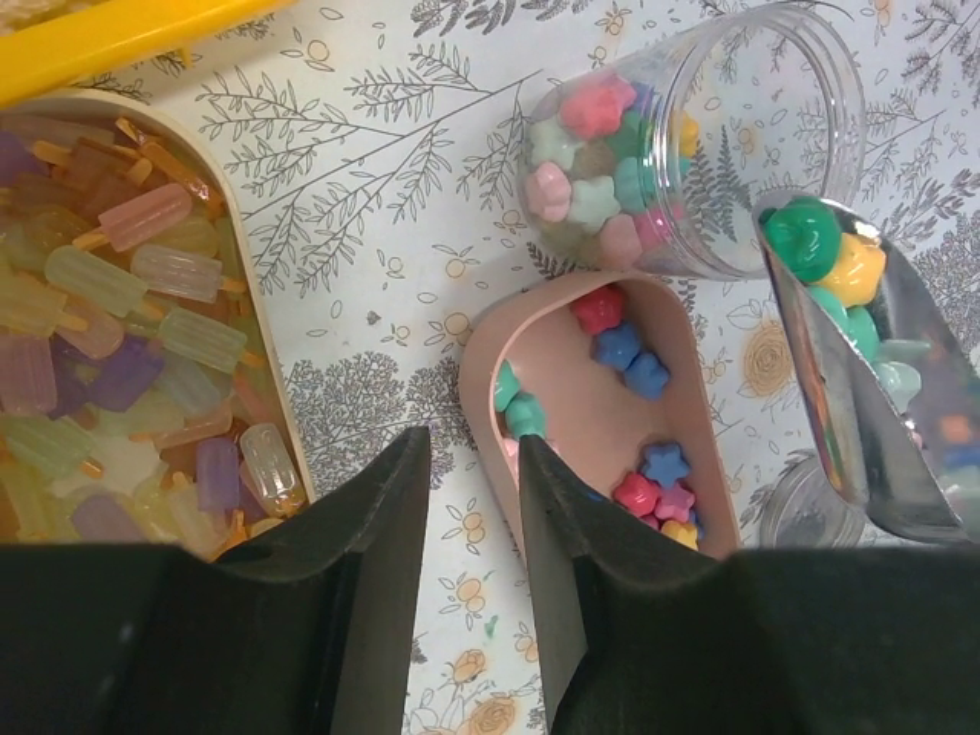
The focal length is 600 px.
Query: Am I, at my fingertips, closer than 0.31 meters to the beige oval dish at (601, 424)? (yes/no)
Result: Yes
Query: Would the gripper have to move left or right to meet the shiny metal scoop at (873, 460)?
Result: Right!
